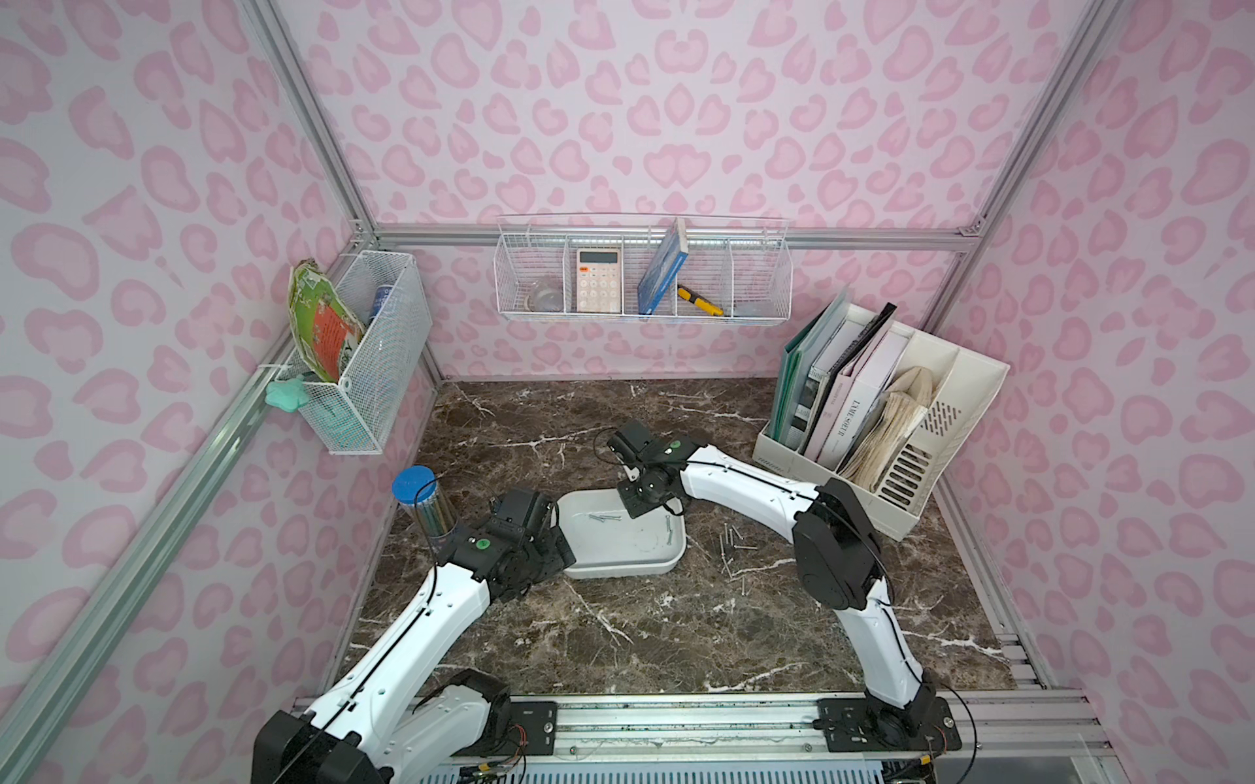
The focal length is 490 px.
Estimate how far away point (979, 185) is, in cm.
91.9
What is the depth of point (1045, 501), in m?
0.854
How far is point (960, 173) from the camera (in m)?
0.898
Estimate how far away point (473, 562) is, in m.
0.546
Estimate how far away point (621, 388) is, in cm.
121.4
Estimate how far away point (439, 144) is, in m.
0.860
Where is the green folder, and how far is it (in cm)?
(799, 352), 82.9 cm
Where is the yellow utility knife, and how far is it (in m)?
(703, 302), 0.994 m
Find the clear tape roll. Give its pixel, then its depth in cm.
(545, 298), 96.6 cm
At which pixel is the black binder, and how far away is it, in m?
(812, 403), 0.889 m
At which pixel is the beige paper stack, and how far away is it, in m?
(903, 406), 0.877 m
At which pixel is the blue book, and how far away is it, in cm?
(667, 261), 89.5 cm
